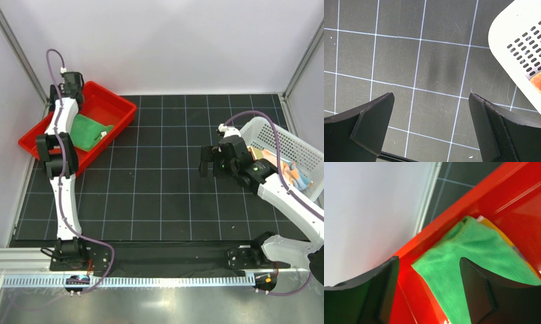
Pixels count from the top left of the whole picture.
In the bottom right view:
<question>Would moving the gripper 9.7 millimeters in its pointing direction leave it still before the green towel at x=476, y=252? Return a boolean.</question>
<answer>True</answer>
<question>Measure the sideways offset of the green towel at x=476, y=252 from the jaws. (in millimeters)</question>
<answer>62 millimeters right or so.</answer>
